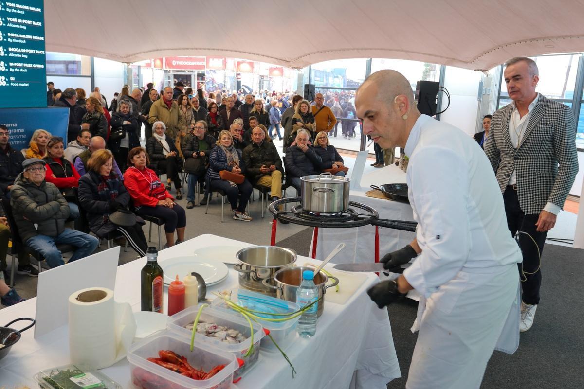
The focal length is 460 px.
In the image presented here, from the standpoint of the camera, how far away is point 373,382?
201 centimetres

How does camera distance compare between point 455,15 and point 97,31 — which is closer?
point 455,15

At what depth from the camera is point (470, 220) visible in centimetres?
143

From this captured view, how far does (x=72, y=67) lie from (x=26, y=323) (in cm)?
1611

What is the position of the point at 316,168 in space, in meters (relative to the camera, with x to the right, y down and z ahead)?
(0.32, -0.35, 6.18)

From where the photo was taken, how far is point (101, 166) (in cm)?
383

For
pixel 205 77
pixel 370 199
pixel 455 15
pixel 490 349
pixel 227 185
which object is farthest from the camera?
pixel 205 77

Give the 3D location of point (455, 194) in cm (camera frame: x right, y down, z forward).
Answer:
(47, 0, 132)

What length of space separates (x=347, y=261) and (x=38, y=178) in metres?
2.35

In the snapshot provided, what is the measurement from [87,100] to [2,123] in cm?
198

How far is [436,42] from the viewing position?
903 cm

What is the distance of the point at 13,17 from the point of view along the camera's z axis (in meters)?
4.76

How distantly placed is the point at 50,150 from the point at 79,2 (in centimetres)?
813

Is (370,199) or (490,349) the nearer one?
(490,349)

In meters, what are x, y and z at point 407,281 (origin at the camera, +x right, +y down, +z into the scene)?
(0.36, 0.27, 1.43)

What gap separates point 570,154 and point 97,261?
2552mm

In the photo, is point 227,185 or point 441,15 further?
point 441,15

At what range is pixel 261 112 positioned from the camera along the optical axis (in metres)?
9.23

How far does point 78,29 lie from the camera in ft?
39.0

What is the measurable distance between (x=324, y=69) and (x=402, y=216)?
34.1 feet

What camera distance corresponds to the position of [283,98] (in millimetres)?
14172

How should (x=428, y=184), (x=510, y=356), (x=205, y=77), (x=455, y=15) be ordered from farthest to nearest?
1. (x=205, y=77)
2. (x=455, y=15)
3. (x=510, y=356)
4. (x=428, y=184)

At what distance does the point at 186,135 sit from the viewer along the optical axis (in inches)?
250
